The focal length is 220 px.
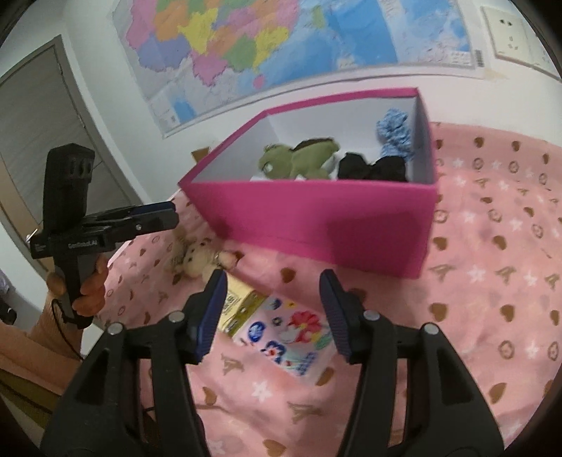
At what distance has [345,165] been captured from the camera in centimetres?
26.3

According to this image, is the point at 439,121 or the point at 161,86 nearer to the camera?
the point at 439,121

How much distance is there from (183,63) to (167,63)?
8.0cm

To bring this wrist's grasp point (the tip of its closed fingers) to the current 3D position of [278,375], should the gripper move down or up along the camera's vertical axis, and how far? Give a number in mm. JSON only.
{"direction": "down", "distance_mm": 91}

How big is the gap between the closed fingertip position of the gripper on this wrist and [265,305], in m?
0.062

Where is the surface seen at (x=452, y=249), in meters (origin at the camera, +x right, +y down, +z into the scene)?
(0.180, 0.029, 0.160)

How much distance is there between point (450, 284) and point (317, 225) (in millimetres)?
138

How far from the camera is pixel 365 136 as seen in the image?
0.324m

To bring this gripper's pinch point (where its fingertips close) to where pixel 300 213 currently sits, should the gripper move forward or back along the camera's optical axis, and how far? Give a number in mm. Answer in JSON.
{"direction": "forward", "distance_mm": 51}

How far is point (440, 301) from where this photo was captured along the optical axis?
0.438 feet

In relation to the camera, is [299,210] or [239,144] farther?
[239,144]

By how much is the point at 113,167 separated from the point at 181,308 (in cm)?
136.9

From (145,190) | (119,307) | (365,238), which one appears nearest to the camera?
(365,238)

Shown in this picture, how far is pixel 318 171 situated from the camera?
294mm

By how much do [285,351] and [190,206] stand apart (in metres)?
0.388

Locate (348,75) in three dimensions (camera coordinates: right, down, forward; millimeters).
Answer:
(125, -240, 281)

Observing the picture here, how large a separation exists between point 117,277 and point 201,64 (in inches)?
20.35

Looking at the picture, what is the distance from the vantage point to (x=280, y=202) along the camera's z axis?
0.596 feet

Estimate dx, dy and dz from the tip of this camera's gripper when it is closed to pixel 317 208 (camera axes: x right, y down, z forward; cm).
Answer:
(3.4, -4.6, 3.5)

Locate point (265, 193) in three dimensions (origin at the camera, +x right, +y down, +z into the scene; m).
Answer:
(-0.006, -0.023, 0.184)

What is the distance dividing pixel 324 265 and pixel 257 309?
8.3cm

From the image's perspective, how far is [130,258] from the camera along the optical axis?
38.3cm

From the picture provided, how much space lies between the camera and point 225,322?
7.03 inches

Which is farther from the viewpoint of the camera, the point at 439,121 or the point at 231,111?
the point at 231,111

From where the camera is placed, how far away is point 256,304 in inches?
7.17

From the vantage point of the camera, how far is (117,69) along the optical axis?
1.821ft

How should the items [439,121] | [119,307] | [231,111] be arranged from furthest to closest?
[231,111] > [119,307] > [439,121]
